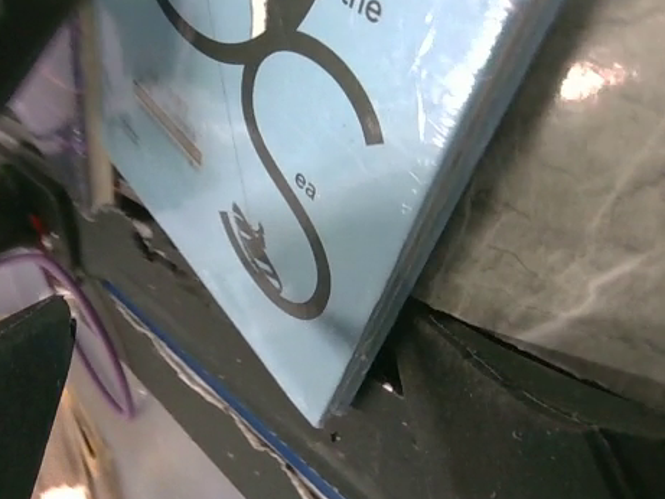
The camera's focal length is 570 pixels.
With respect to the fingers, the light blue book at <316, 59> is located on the right.
